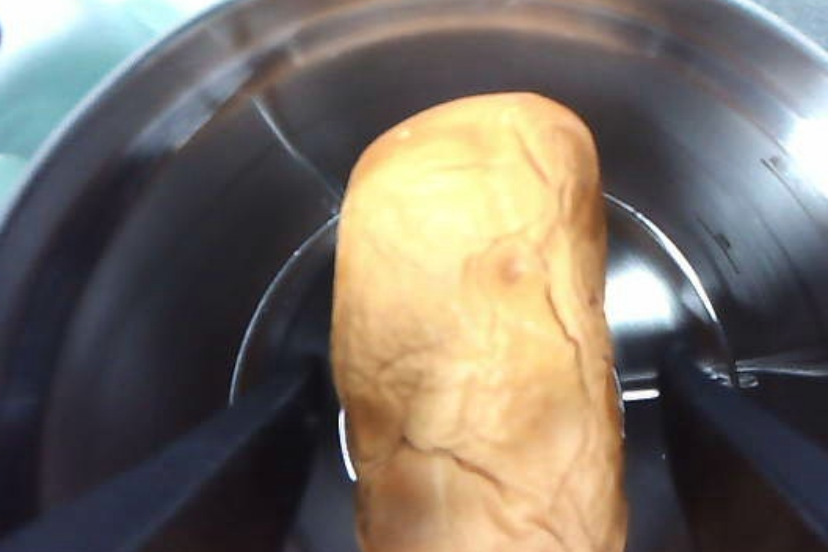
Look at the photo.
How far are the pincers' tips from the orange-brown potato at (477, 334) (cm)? 3.1 cm
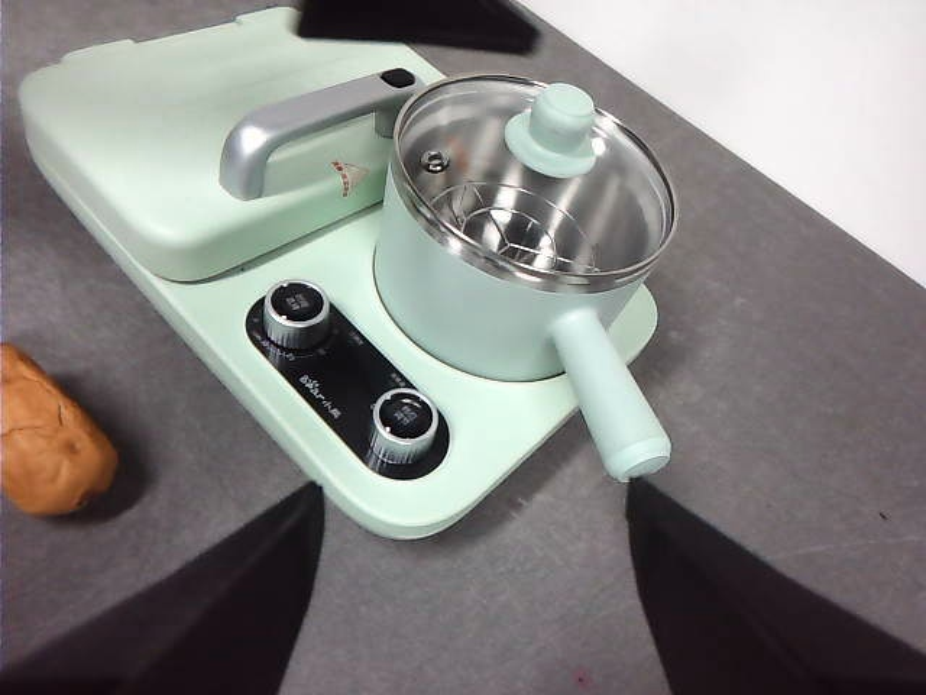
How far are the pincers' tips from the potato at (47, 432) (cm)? 26.7 cm
